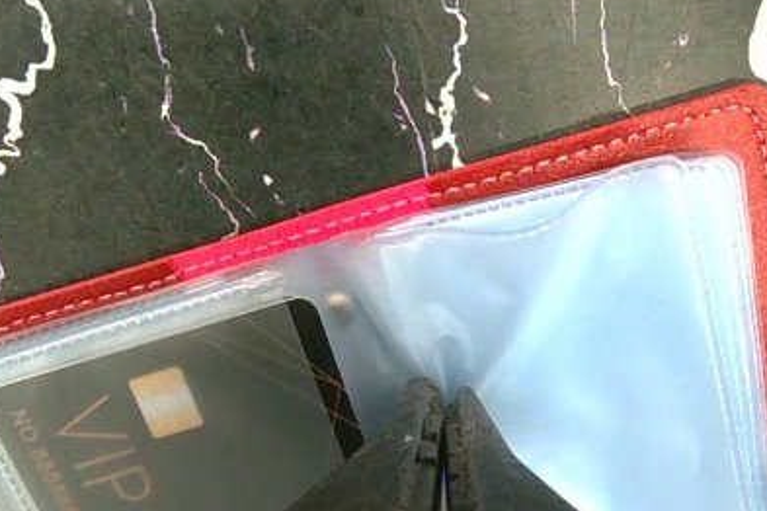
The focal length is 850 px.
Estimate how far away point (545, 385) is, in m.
0.144
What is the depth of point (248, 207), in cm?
13.8
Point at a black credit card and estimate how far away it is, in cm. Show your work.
Location: (168, 439)
Opposite edges: (28, 491), (342, 390)
Size in pixels = √((342 - 28)² + (491 - 390)²) = 330 px
Real size ≈ 6.0 cm
Distance = focal length × real size / size in pixels = 850 × 6.0 / 330 = 15.5 cm
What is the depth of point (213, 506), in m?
0.151
